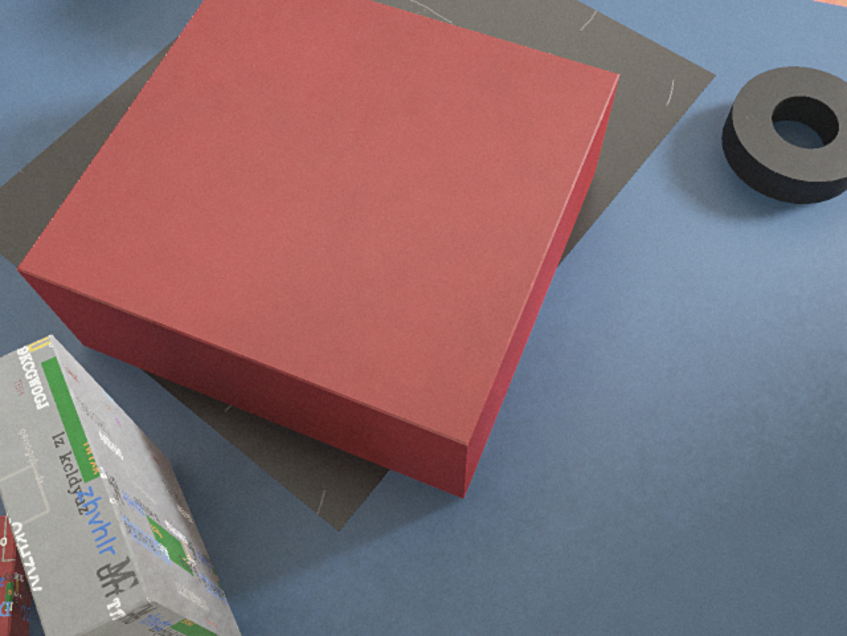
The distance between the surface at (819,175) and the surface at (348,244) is 9.1 in.
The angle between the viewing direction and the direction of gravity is 26 deg.
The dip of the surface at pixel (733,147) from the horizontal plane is 90 deg.
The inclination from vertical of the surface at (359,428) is 0 deg.
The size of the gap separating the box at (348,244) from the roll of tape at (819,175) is 2.6 in.
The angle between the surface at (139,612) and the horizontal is 89 deg.
